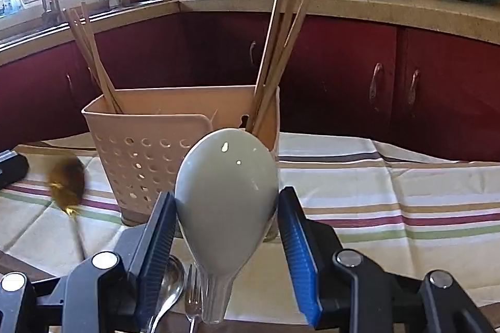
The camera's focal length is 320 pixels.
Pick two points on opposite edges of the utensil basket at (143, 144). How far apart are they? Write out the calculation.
Real size ≈ 16.2 cm
Opposite edges: (103, 166), (247, 112)
Size in the image = sqrt((247 - 103)^2 + (166 - 112)^2) = 154 px
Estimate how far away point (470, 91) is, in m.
0.451
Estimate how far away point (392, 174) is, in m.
0.373
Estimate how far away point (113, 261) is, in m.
0.076
